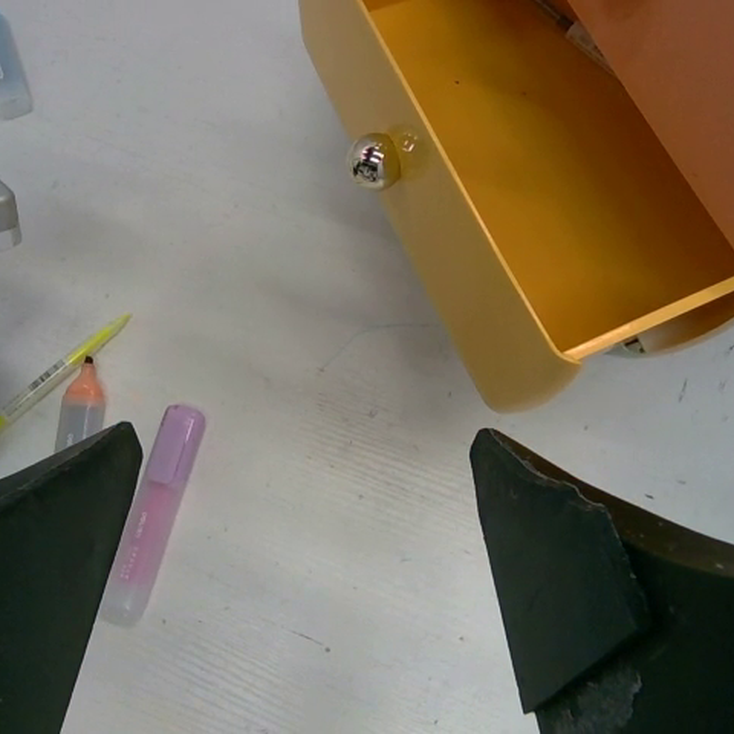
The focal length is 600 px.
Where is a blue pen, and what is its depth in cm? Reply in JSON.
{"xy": [8, 84], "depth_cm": 39.9}
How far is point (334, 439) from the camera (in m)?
0.351
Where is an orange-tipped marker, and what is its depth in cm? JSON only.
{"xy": [81, 405], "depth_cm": 34.3}
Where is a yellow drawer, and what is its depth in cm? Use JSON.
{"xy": [558, 237], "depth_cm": 27.3}
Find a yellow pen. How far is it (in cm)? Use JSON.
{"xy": [61, 370], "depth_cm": 35.9}
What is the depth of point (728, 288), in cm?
19.0
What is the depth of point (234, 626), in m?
0.326
